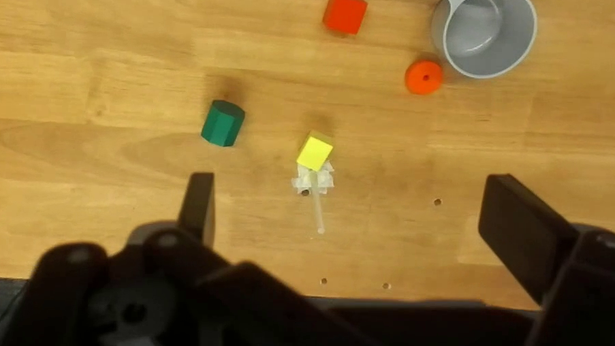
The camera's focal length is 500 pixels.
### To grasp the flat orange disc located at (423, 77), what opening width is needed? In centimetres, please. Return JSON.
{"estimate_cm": 4.1}

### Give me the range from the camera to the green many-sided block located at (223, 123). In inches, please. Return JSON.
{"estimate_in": 20.4}

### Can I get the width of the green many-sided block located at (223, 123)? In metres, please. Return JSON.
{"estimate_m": 0.037}

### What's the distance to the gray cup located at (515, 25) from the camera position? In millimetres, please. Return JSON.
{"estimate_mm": 489}

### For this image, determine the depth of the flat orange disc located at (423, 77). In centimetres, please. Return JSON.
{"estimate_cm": 53.0}

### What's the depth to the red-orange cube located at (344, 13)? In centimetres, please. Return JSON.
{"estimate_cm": 48.4}

